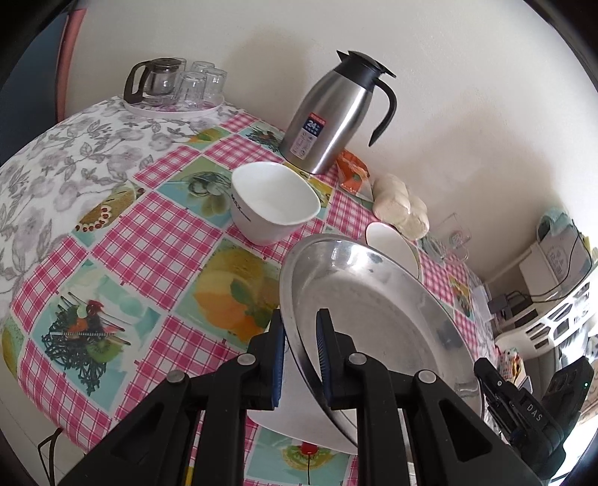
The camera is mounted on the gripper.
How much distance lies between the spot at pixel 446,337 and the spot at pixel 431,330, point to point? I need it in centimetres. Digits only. 2.2
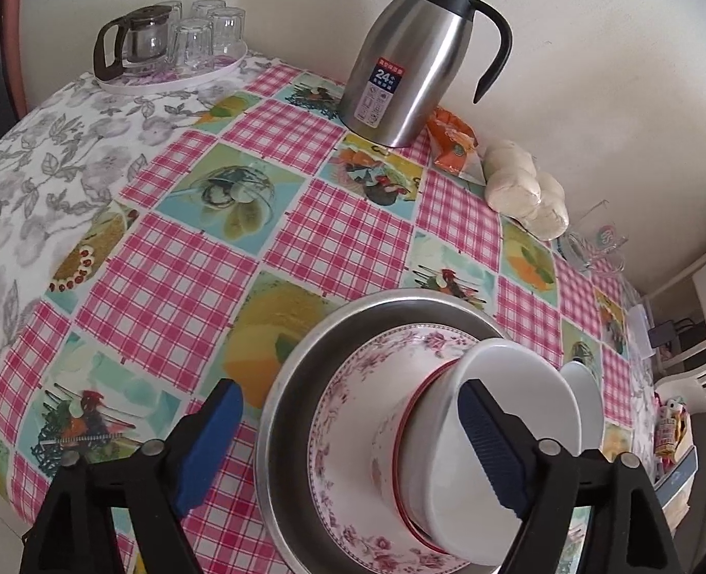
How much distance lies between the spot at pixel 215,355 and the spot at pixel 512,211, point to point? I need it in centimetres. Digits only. 41.9
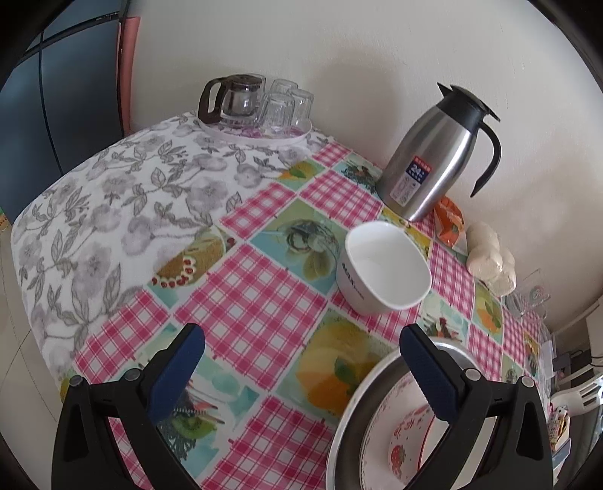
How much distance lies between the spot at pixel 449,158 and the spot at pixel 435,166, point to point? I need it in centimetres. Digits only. 3.1
